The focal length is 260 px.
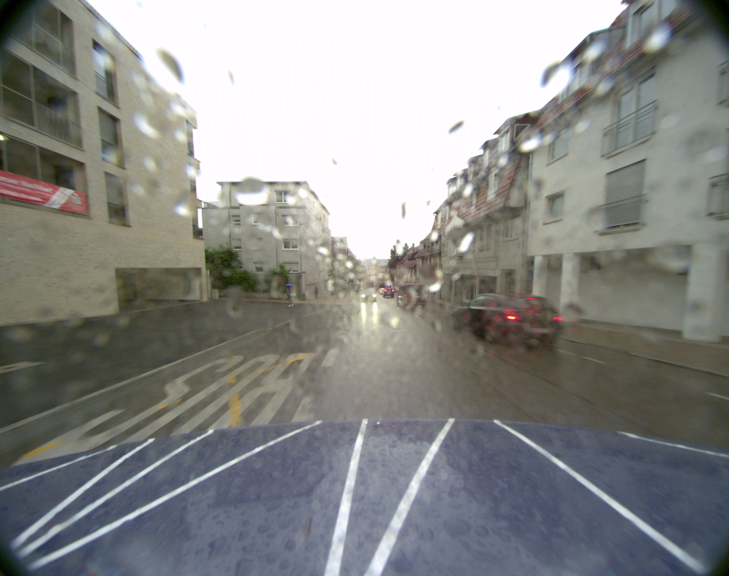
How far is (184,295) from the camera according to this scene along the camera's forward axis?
19490mm

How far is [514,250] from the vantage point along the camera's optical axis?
14953mm

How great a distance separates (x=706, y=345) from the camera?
669cm

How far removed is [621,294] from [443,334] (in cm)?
780

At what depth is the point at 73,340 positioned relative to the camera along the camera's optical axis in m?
7.60

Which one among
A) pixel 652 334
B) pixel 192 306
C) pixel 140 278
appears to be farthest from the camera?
pixel 140 278

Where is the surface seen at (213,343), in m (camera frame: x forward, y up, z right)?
(7.63, -1.58, -4.54)

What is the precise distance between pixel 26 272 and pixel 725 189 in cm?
2132

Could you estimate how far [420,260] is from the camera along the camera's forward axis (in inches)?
1831

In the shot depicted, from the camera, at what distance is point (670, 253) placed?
872 centimetres

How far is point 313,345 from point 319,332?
7.78 feet

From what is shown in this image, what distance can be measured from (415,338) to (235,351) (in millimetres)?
5458

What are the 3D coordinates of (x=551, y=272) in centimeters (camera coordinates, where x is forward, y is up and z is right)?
(1415, 104, 1024)

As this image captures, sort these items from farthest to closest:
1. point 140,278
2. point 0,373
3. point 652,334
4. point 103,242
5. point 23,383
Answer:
point 140,278 → point 103,242 → point 652,334 → point 0,373 → point 23,383

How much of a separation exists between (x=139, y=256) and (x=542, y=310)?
18.5 meters

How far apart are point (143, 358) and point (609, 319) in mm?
16285

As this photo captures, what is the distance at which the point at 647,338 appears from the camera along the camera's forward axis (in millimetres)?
8158

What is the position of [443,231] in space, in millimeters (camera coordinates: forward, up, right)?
(25182, 5789, 7647)

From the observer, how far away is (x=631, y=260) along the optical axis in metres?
9.98

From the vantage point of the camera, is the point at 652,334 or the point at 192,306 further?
the point at 192,306

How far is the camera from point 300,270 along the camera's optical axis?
30.1m

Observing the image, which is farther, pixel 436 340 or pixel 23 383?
pixel 436 340

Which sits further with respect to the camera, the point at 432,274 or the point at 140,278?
the point at 432,274
